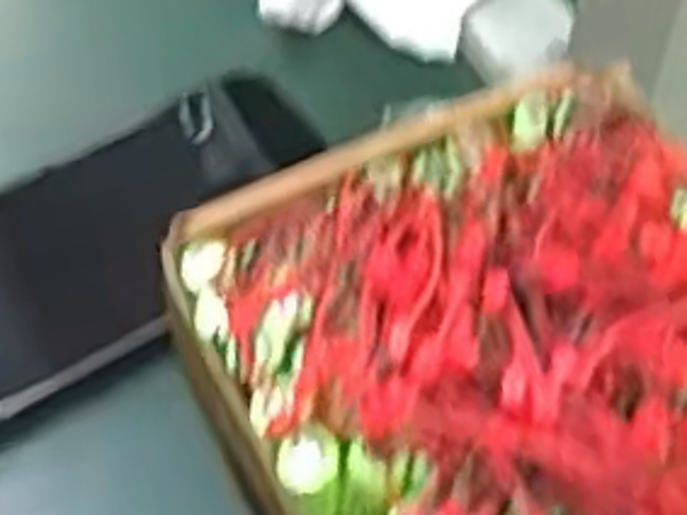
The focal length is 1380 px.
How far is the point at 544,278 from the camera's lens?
1.064 ft

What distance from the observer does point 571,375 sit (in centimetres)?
30.8

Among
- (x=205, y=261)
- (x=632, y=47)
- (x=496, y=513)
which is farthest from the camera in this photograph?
(x=632, y=47)

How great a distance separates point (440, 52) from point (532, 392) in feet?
0.647

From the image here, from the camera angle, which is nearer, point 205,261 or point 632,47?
point 205,261

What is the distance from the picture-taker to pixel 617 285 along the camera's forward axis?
0.318 m

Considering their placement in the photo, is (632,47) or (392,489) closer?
(392,489)

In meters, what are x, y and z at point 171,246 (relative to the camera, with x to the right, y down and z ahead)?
(-0.043, -0.003, 0.347)

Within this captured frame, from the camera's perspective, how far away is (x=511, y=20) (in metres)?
0.489

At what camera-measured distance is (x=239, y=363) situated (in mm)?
331

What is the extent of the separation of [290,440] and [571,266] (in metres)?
0.077

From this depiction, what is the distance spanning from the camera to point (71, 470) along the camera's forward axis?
0.368 m

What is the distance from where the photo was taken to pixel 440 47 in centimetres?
46.7

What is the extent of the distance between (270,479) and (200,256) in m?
0.062

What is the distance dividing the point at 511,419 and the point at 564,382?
0.074ft

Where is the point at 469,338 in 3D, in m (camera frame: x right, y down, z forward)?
(0.027, 0.018, 0.303)

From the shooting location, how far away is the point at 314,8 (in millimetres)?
457

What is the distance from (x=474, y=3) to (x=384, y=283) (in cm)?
19.6

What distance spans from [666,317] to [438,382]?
0.057m

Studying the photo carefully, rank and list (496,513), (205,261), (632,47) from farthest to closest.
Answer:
(632,47) → (205,261) → (496,513)

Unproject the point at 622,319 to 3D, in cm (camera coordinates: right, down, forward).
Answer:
(6.3, 1.4, 31.4)

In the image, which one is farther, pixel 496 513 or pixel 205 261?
pixel 205 261

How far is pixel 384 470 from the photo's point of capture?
318 millimetres
